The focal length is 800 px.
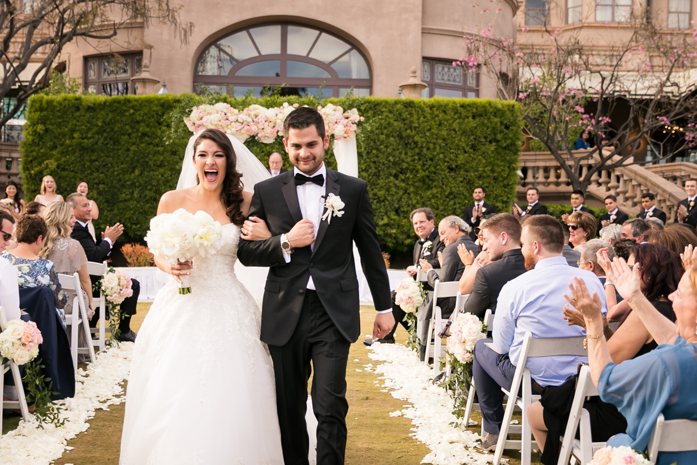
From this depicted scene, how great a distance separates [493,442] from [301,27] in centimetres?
1946

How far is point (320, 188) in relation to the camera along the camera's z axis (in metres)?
4.50

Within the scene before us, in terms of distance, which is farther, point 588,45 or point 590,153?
point 588,45

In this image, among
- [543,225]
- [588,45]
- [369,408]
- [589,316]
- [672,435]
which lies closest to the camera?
[672,435]

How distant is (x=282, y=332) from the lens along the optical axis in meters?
4.41

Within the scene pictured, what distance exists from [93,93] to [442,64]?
1058cm

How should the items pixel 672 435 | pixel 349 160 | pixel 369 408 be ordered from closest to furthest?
1. pixel 672 435
2. pixel 369 408
3. pixel 349 160

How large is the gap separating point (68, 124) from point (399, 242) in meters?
8.28

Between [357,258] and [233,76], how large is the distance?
35.9 ft

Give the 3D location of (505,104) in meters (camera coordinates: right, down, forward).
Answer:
(3.82, -3.10, 20.04)

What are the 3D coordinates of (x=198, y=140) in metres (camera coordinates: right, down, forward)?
(-0.90, -0.55, 4.81)

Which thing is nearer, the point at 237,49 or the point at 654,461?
the point at 654,461

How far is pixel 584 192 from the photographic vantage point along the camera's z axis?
2282 cm

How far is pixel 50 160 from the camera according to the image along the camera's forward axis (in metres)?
18.8

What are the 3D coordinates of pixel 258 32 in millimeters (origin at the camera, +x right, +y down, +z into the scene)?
(-2638, -5805, 23755)

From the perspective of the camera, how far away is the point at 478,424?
6970 mm

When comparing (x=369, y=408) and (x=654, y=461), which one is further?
(x=369, y=408)

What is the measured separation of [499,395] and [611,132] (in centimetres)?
2672

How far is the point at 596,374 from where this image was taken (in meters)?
4.02

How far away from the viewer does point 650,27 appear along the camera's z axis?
2482cm

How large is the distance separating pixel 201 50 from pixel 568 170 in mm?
11023

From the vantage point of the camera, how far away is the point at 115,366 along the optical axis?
8987 mm

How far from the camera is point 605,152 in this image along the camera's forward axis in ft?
91.4
